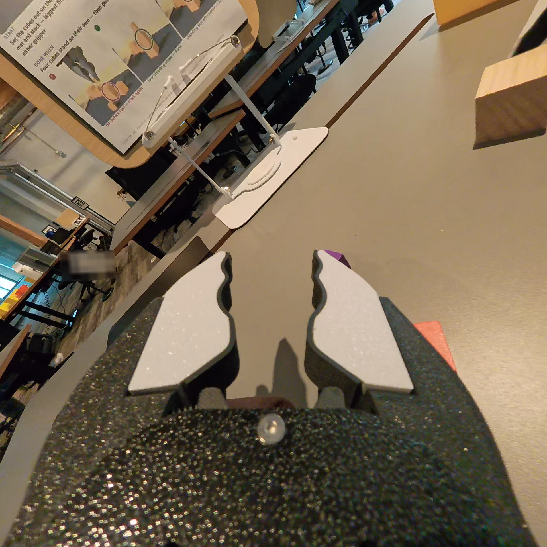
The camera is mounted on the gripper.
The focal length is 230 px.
Question: 20 centimeters: is the instruction board @ (118, 59) farther than that from the camera?
A) Yes
B) No
Answer: A) Yes

Question: From the camera's point of view, is the surface at (264, 136) more than 600 centimeters away?
A) No
B) Yes
Answer: A) No

Question: Checking: how far is the biggest cube @ (515, 97) from the surface at (464, 93)?
A) 83 centimeters
B) 20 centimeters
C) 10 centimeters
D) 41 centimeters
Answer: C) 10 centimeters

Question: Tell me how far into the scene the surface at (397, 296) sits, measured from the camera.
A) 24 centimeters
B) 11 centimeters
C) 16 centimeters
D) 7 centimeters
Answer: C) 16 centimeters

